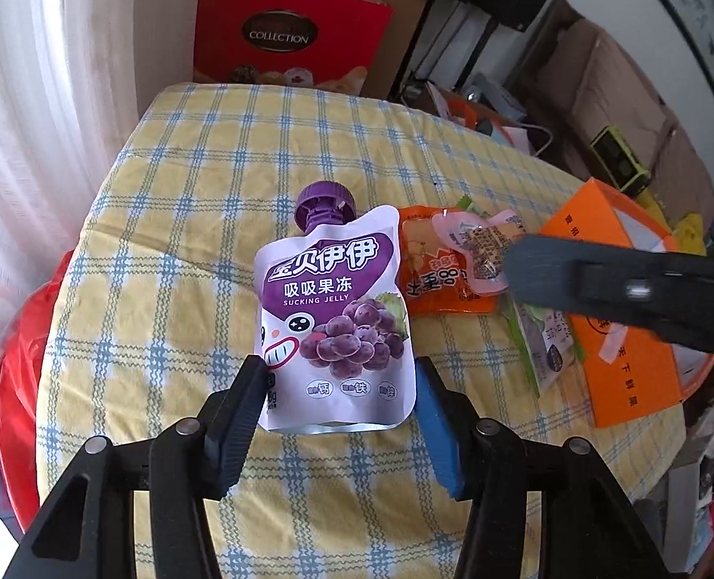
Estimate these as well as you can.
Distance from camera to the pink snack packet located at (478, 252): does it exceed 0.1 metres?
Yes
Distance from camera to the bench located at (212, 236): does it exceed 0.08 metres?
Yes
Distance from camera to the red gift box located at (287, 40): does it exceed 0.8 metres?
No
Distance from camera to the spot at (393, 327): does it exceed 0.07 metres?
Yes
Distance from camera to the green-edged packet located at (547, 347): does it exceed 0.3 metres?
No
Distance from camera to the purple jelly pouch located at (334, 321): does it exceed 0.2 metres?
No
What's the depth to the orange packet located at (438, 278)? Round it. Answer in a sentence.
It's about 0.18 metres away.
